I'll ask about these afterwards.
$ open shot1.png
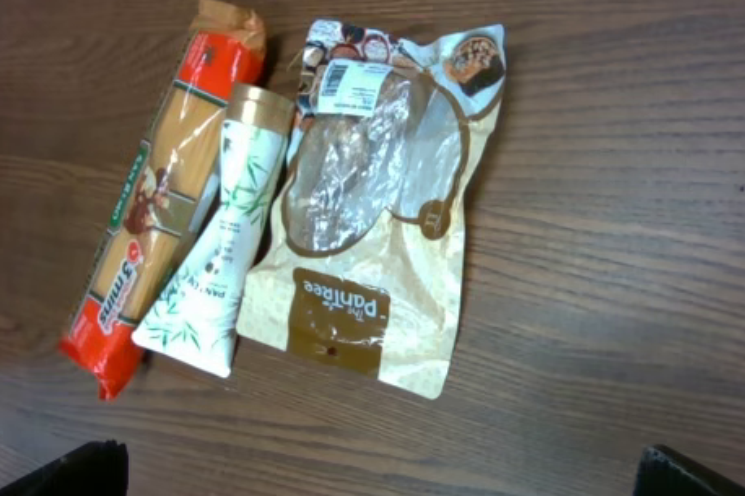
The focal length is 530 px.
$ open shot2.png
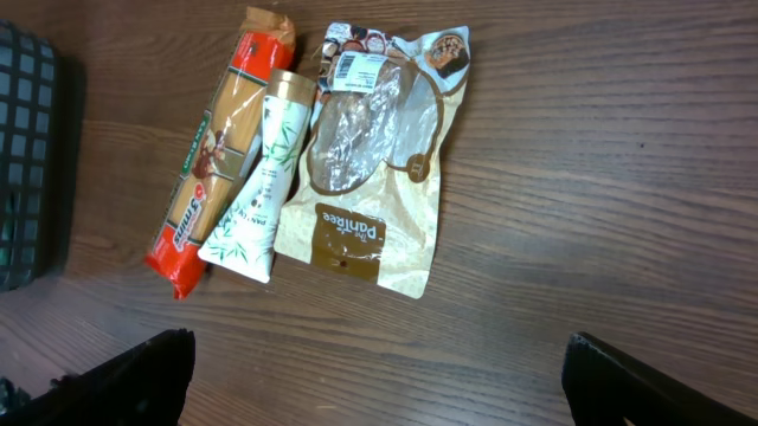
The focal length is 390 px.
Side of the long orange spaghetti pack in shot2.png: left.
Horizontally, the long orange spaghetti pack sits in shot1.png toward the left.
